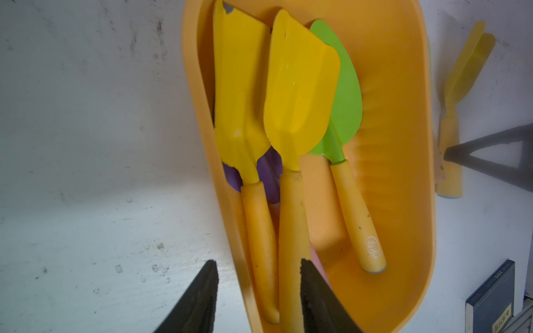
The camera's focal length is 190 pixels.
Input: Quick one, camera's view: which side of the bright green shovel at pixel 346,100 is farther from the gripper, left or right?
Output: right
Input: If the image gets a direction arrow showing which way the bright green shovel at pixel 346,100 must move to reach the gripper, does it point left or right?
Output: left
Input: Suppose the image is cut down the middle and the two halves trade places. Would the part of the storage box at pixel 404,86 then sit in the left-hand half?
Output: yes
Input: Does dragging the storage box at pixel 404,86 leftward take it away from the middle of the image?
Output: no
